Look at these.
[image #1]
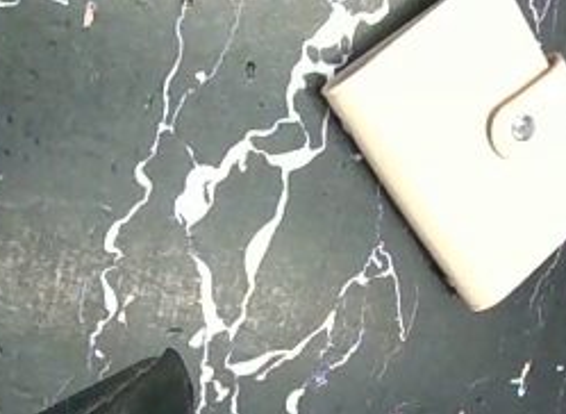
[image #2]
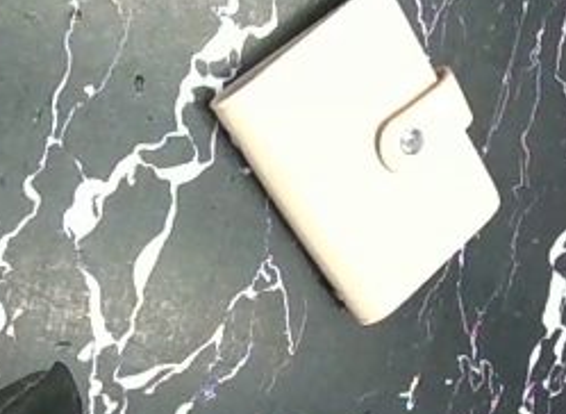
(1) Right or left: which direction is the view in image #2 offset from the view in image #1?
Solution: right
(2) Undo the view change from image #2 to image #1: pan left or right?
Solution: right
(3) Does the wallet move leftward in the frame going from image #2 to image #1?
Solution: no
